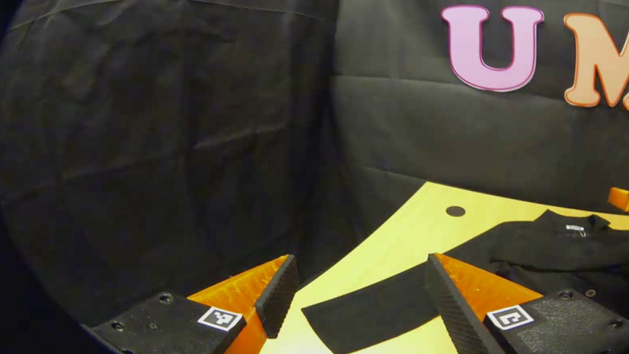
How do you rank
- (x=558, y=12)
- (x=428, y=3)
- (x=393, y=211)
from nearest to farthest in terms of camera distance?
(x=558, y=12)
(x=428, y=3)
(x=393, y=211)

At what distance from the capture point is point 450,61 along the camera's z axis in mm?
598

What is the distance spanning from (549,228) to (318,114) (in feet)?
2.521

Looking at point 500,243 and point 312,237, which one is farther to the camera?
point 312,237

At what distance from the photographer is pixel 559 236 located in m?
0.314

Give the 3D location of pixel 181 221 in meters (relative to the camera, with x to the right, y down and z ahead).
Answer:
(-0.321, 0.132, 0.548)

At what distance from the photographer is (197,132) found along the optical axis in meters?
0.542

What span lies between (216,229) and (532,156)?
0.876 m

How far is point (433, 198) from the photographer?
0.610 m

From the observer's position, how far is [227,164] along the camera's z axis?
61.8 cm

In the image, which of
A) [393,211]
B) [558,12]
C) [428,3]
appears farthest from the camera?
[393,211]

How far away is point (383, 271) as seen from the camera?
0.412 metres

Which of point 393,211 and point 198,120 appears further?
point 393,211

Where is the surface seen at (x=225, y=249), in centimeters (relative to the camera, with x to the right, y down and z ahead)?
(-24.3, 22.3, 63.2)

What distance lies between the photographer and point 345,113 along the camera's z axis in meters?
0.896

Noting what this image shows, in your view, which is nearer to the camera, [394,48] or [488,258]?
[488,258]

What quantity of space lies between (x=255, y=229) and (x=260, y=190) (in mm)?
129

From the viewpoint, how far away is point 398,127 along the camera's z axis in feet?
2.544

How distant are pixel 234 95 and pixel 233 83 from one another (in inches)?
1.46

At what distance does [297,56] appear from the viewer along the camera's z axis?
71.0cm

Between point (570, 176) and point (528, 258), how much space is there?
0.394m

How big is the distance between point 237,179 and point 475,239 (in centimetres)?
57.3

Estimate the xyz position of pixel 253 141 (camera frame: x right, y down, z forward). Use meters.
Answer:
(-0.165, -0.101, 0.661)
